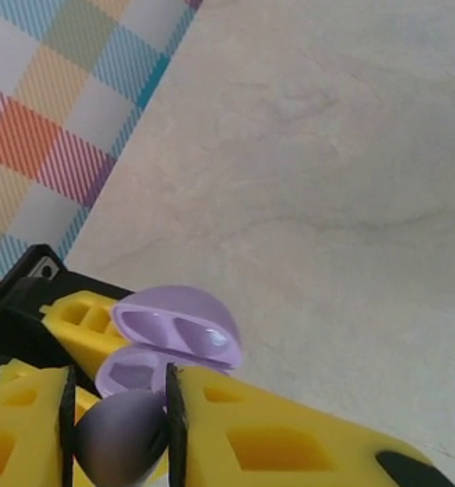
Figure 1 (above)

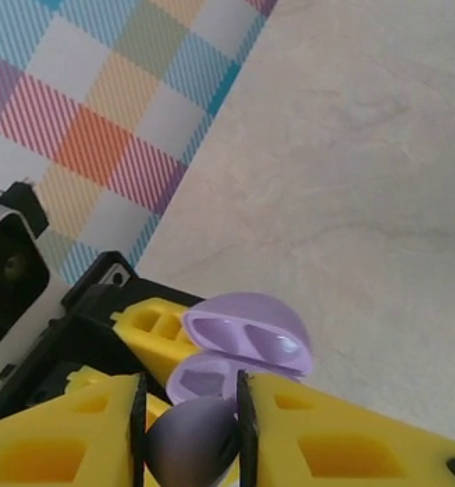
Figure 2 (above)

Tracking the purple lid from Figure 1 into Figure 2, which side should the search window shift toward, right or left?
right
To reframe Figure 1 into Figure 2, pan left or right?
left
